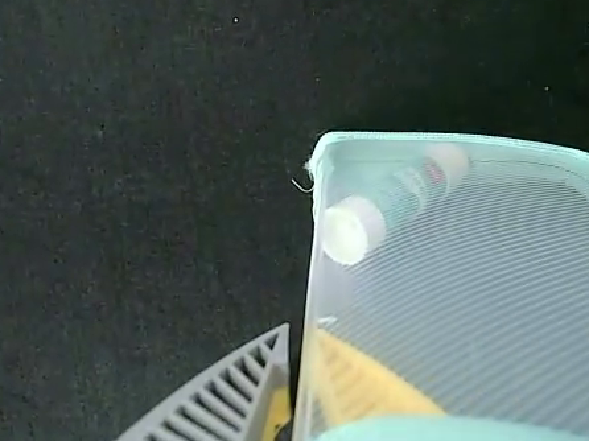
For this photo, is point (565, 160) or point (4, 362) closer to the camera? Point (565, 160)
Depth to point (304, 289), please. 10.1 in
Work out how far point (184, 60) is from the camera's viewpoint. 9.7 in
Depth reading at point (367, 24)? 9.3 in
